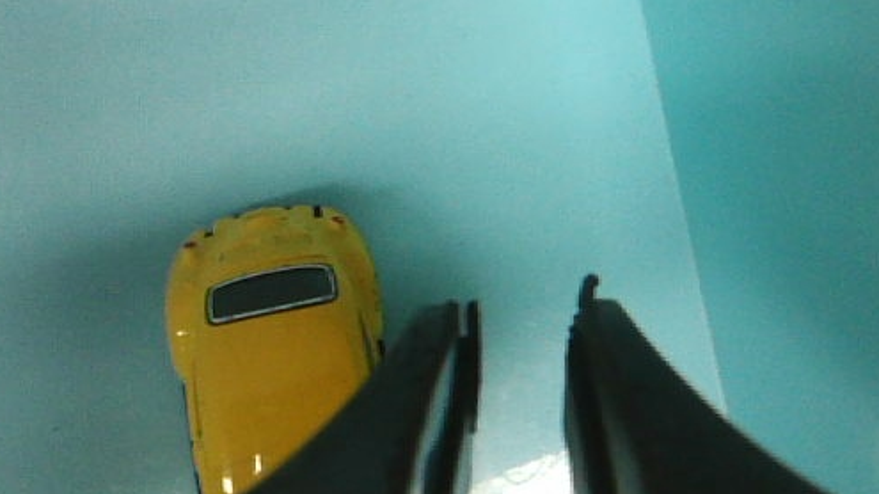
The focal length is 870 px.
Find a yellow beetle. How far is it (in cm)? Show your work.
Pixel: (274, 310)
Edges: (179, 372), (380, 330)
Size in pixels = sqrt((380 - 179)^2 + (372 - 330)^2) = 205 px
Real size: about 4.4 cm
Distance from the camera = focal length * real size / size in pixels = 870 * 4.4 / 205 = 18.7 cm
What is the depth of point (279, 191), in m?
0.23
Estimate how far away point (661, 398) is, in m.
0.09
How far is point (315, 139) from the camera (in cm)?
22.9
